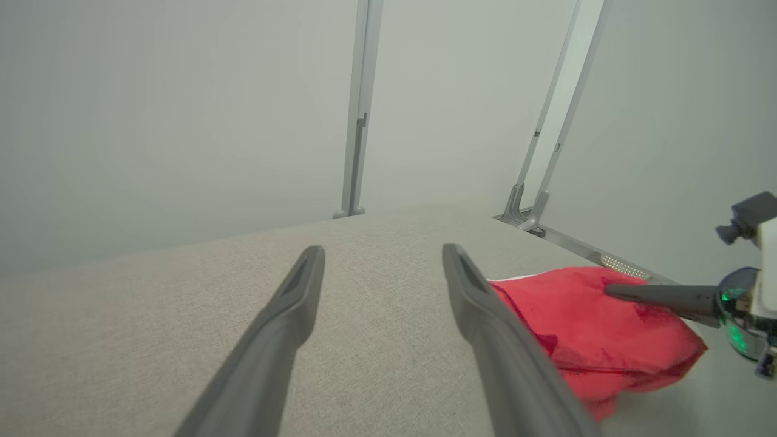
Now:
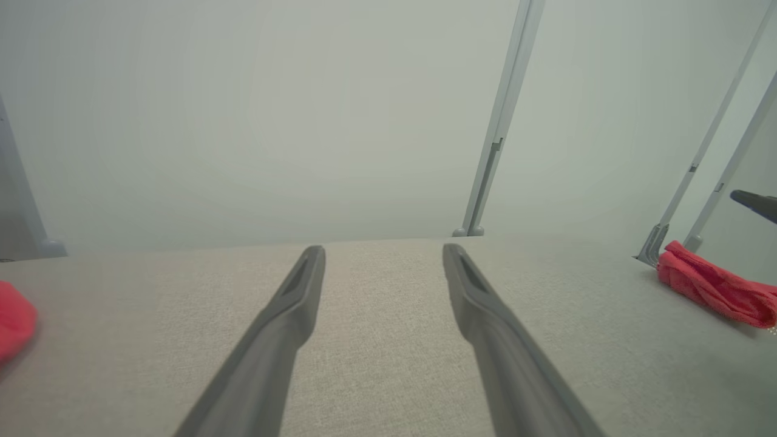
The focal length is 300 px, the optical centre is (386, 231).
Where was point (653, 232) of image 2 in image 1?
[512, 191]
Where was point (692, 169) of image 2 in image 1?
[536, 133]
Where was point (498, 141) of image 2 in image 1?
[362, 116]
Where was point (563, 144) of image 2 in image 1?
[426, 117]
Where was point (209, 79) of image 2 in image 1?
out of view
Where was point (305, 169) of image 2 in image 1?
[126, 163]
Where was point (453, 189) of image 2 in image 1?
[324, 171]
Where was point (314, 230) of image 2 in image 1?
[159, 236]
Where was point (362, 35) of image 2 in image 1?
out of view
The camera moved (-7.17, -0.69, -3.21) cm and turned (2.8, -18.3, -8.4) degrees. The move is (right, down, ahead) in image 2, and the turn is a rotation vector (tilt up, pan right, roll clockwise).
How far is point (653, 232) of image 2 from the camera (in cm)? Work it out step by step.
Same point in image 1: (512, 191)
Lens distortion: too large to triangulate
Depth ≈ 123.4 cm
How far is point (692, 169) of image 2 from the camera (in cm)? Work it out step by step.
Same point in image 1: (536, 133)
Lens distortion: too large to triangulate
Depth ≈ 111.0 cm
